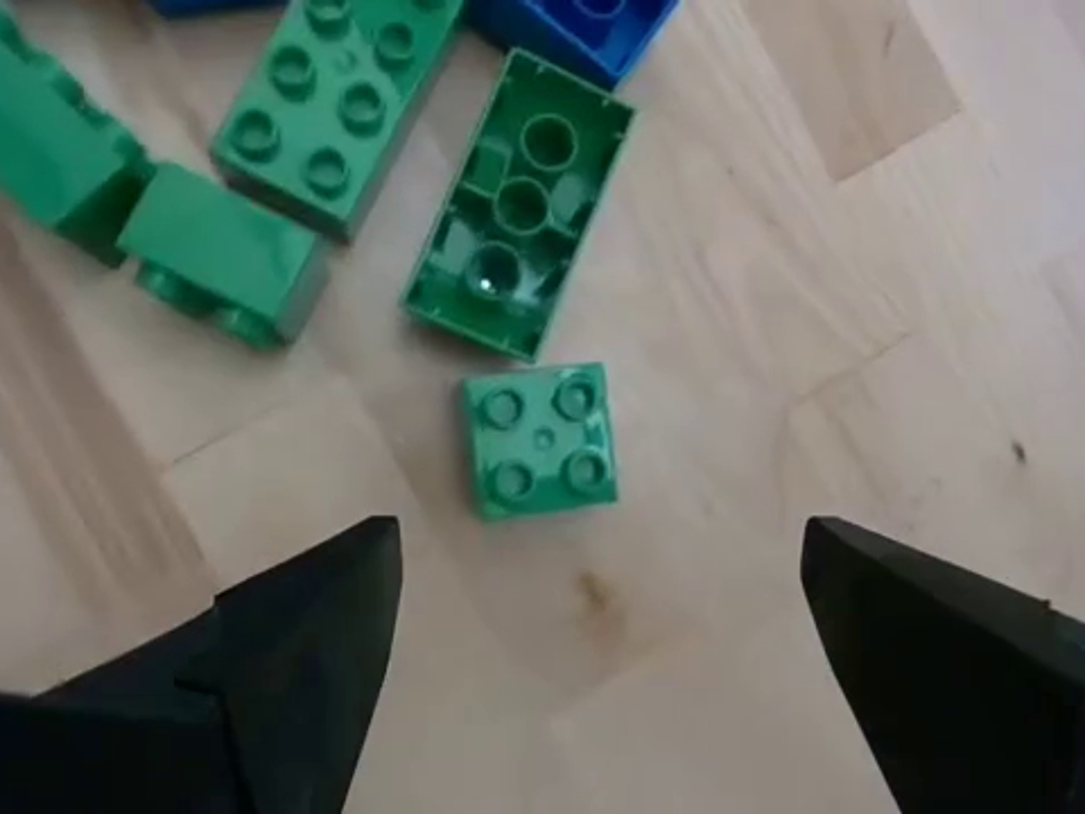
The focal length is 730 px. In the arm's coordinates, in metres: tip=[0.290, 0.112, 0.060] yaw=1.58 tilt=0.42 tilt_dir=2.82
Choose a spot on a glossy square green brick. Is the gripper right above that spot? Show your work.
Glossy square green brick: pixel (539, 414)
Spot straight below the gripper: (553, 503)
Offset right in the picture ~ -0.004 m
Offset up in the picture ~ 0.019 m
Picture right, in the arm's axes = (cos(yaw), sin(yaw)) = (cos(1.58), sin(1.58)) = (-0.009, 1.000)
Picture up, in the arm's axes = (-sin(yaw), cos(yaw)) = (-1.000, -0.009)
Move = offset right * picture right + offset up * picture up = -0.004 * (-0.009, 1.000) + 0.019 * (-1.000, -0.009) = (-0.019, -0.004) m
Goal = tip + move = (0.290, 0.112) + (-0.019, -0.004) = (0.271, 0.108) m
Length of the move = sqrt((-0.019)**2 + (-0.004)**2) = 0.019 m
Lined up (within 0.02 m)? 0.019 < 0.02, so yes
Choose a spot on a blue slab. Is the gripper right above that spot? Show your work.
Blue slab: pixel (593, 37)
Spot straight below the gripper: (553, 503)
Offset right in the picture ~ 0.009 m
Offset up in the picture ~ 0.107 m
Picture right, in the arm's axes = (cos(yaw), sin(yaw)) = (cos(1.58), sin(1.58)) = (-0.009, 1.000)
Picture up, in the arm's axes = (-sin(yaw), cos(yaw)) = (-1.000, -0.009)
Move = offset right * picture right + offset up * picture up = 0.009 * (-0.009, 1.000) + 0.107 * (-1.000, -0.009) = (-0.107, 0.008) m
Goal = tip + move = (0.290, 0.112) + (-0.107, 0.008) = (0.183, 0.120) m
Length of the move = sqrt((-0.107)**2 + 0.008**2) = 0.107 m
Lined up (within 0.02 m)? 0.107 >= 0.02, so no
